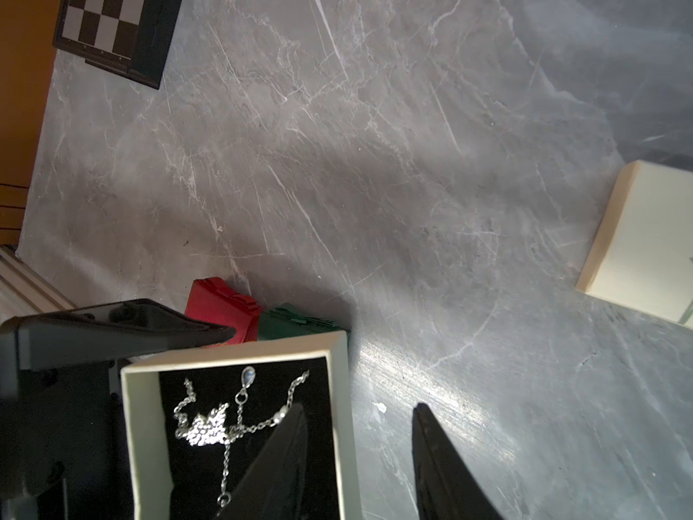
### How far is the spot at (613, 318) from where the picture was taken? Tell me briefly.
Roughly 0.20 m from the viewpoint.

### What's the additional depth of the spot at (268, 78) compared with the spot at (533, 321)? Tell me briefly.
Around 0.09 m, I think.

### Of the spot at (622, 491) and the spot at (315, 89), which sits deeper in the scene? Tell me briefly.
Farther: the spot at (315, 89)

